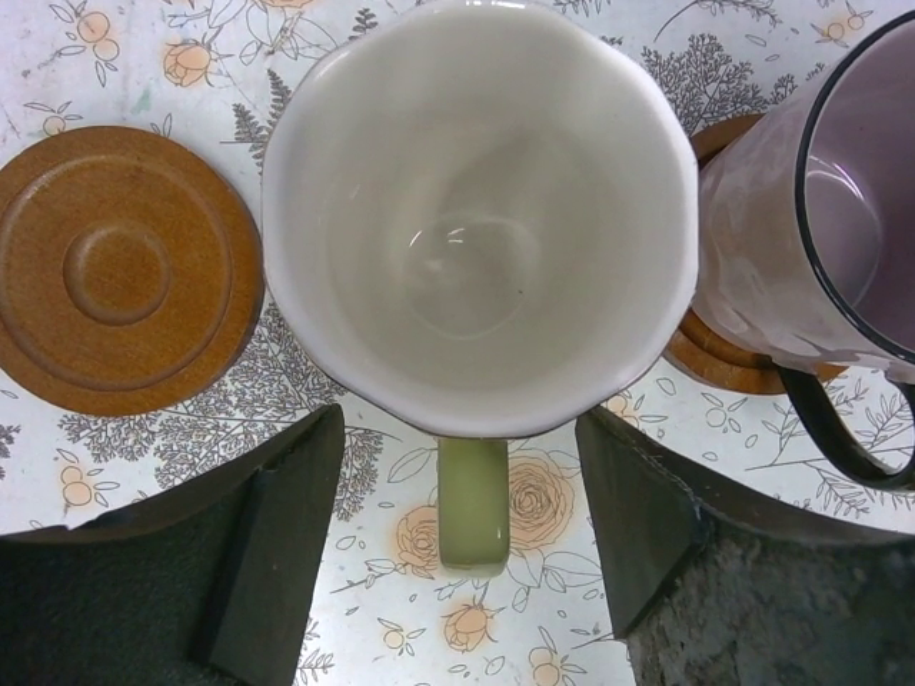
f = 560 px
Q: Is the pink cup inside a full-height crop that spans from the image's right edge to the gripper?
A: yes
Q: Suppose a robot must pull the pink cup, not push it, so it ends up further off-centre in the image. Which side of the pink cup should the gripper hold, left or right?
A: right
